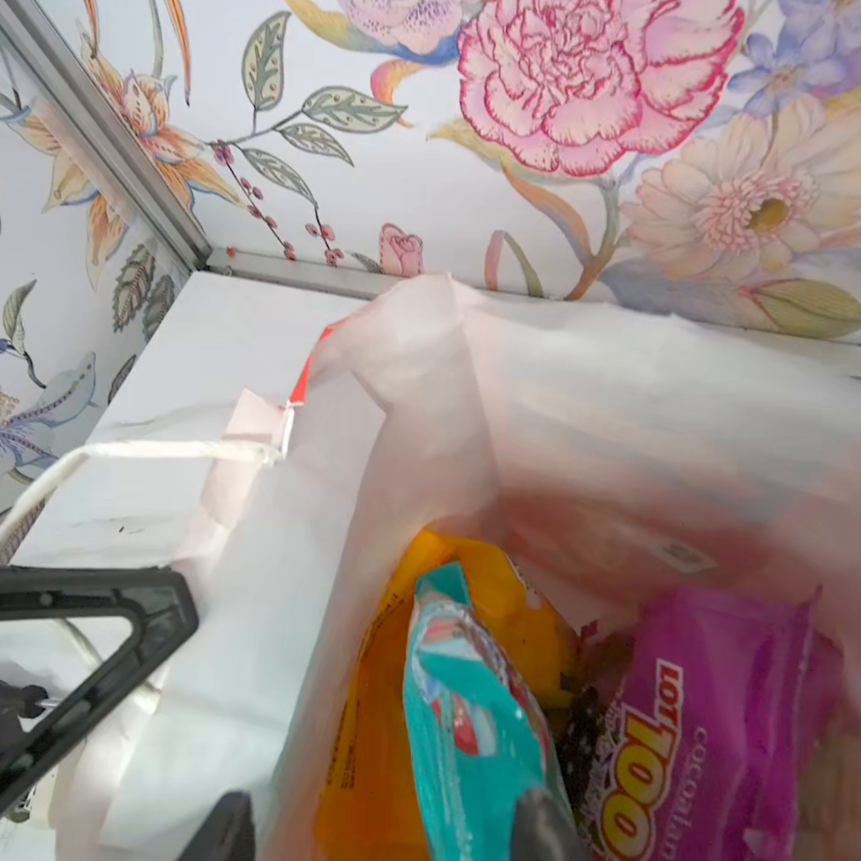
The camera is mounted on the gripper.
After a horizontal flip (left swapped with right), which half of the image would the magenta packet seen at column 707, row 731 be in, left or right?
A. right
B. left
B
If the gripper and the magenta packet seen at column 707, row 731 were listed in the camera's left-to-right order, would the magenta packet seen at column 707, row 731 come last?
A. no
B. yes
B
If this photo were converted to a disparity image with closer points shown lighter, which would be lighter, the magenta packet seen at column 707, row 731 or the teal packet seen at column 482, row 758?
A. the teal packet
B. the magenta packet
A
